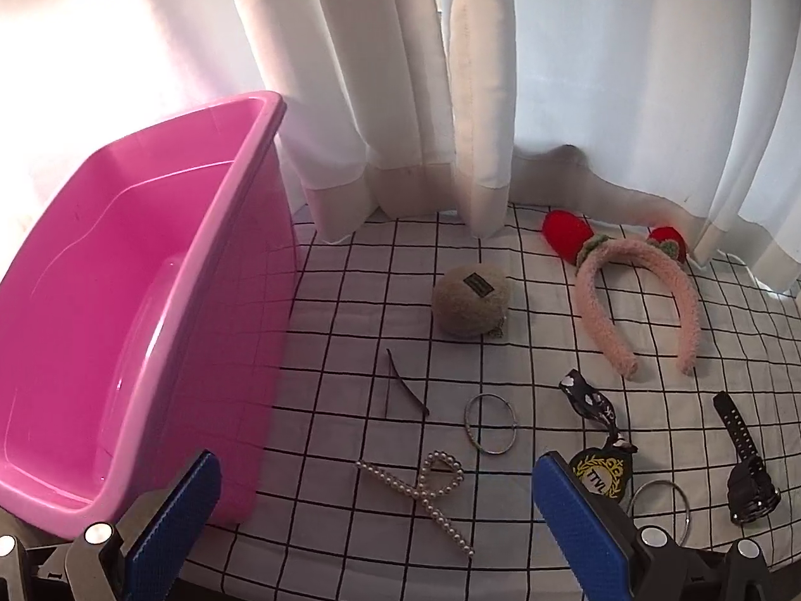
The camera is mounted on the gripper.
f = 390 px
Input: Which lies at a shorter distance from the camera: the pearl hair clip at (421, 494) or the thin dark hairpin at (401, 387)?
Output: the pearl hair clip
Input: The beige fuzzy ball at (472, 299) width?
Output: 6.8 cm
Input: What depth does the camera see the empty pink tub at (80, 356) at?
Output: 31.6 cm
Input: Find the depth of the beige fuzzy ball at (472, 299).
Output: 31.9 cm
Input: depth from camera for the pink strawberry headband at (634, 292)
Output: 35.1 cm
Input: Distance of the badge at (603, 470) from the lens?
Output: 25.0 cm
